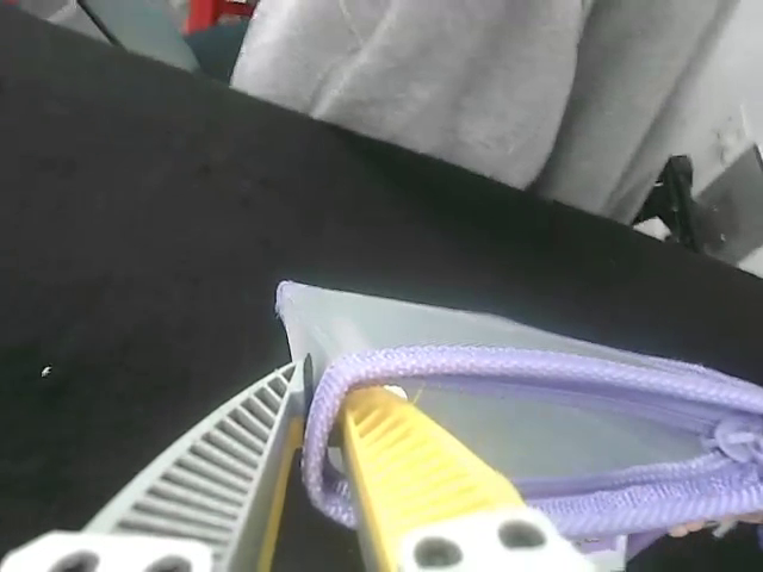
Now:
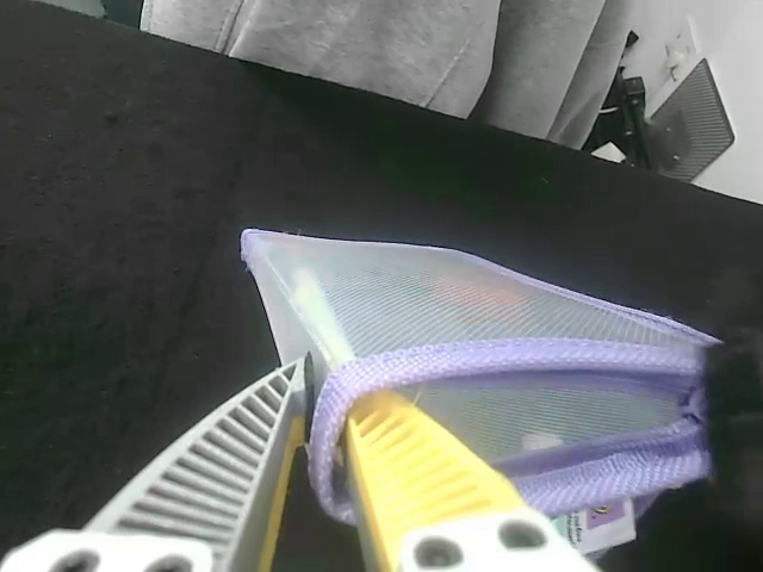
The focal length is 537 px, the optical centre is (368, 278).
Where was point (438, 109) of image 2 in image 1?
[500, 179]
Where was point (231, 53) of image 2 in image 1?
[316, 115]
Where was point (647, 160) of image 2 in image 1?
[693, 239]
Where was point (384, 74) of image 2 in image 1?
[454, 146]
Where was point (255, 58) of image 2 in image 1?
[337, 122]
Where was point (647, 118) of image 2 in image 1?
[694, 196]
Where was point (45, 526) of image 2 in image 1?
hidden
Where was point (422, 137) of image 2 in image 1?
[488, 209]
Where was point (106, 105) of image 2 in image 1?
[201, 156]
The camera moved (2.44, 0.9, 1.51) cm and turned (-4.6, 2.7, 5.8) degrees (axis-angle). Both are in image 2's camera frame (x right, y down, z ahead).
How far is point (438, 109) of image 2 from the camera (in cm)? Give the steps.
In image 1: (500, 179)
Lens distortion: small
Corrected for the turn = (500, 179) rotated by (4.6, -2.7, -5.8) degrees = (463, 123)
Disparity in x = 463 - 438 = 25 px
Pixels from centre = 463 - 368 = 95 px
Depth = (focal length * move right - pixels from centre * move ahead) / disparity = (537 * 2.44 - 95 * 1.51) / 25 = (1310.28 - 143.45) / 25 = 1166.83 / 25 = 46.7 cm
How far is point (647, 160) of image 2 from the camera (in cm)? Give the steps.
In image 1: (693, 239)
Lens distortion: small
Corrected for the turn = (693, 239) rotated by (4.6, -2.7, -5.8) degrees = (655, 166)
Disparity in x = 655 - 647 = 8 px, too small to triangulate
Depth by eye: about 140.8 cm
